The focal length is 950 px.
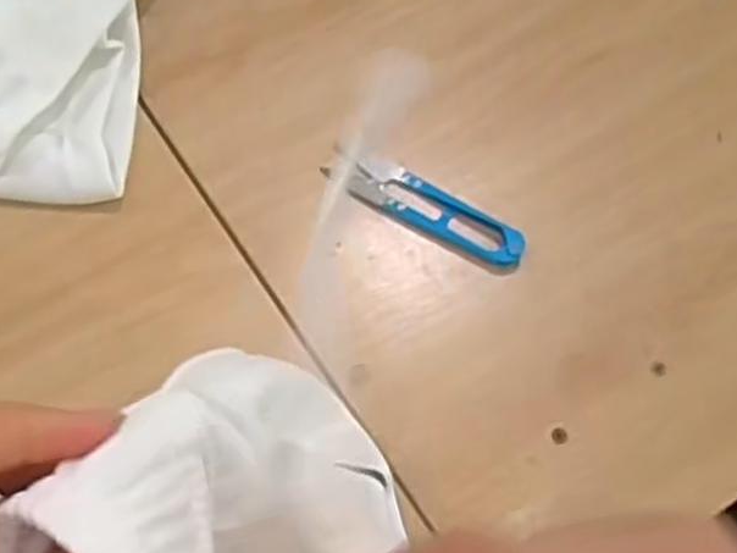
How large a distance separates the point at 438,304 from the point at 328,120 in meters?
0.130

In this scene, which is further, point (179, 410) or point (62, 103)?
point (62, 103)

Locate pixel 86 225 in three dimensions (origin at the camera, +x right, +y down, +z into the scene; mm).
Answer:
(-155, -28, 512)

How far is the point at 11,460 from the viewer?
0.632ft

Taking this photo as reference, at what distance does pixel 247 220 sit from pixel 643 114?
0.809 ft

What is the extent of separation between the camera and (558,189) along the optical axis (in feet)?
1.807

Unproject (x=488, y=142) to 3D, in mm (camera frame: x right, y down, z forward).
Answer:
(70, -79, 564)

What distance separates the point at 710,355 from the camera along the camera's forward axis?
0.512m

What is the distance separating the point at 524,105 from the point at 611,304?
0.135 metres

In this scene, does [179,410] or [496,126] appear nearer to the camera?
[179,410]

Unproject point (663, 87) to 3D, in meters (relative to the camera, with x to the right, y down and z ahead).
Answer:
(0.177, -0.114, 0.587)

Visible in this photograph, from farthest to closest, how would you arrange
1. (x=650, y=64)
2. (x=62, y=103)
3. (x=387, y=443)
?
(x=650, y=64) > (x=62, y=103) > (x=387, y=443)

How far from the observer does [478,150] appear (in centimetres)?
56.2

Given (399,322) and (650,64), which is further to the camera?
(650,64)

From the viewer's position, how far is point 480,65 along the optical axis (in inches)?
23.15

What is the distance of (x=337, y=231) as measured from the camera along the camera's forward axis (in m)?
0.518

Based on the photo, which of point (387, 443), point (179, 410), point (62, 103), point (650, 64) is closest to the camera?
point (179, 410)

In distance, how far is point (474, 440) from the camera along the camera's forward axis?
0.484 metres

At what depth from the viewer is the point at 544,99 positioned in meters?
0.578

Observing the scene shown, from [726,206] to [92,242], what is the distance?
35.9cm

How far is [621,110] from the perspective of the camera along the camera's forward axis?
0.577 metres

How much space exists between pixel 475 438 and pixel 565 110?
21.1 cm

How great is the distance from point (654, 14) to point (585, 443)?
28.4 centimetres
